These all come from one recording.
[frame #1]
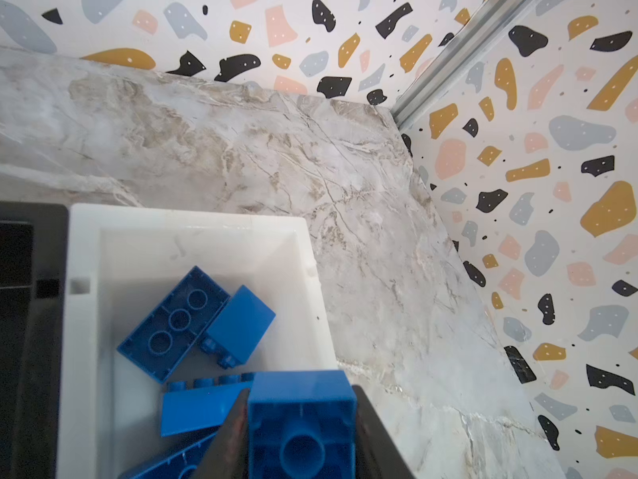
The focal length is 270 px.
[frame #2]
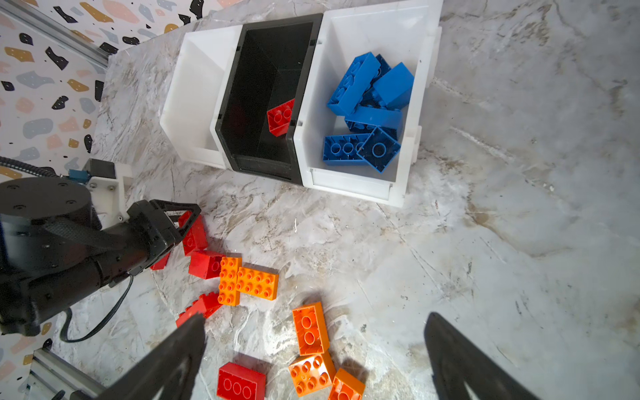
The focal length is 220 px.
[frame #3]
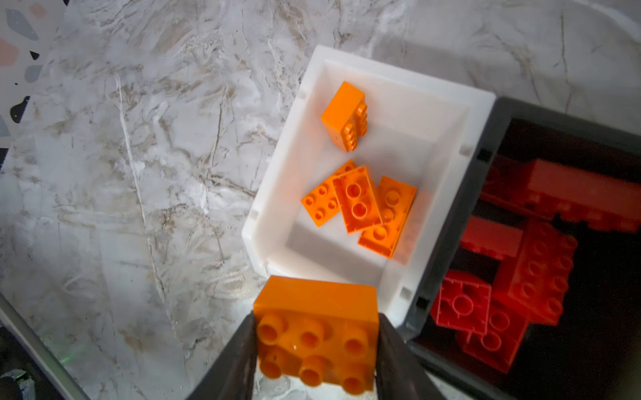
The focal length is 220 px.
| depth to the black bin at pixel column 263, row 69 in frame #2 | 33.6 cm |
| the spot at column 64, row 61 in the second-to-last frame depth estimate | 58.0 cm |
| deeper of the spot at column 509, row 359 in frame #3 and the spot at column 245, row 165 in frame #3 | The spot at column 245, row 165 in frame #3 |
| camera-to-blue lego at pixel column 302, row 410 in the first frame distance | 7.4 cm |
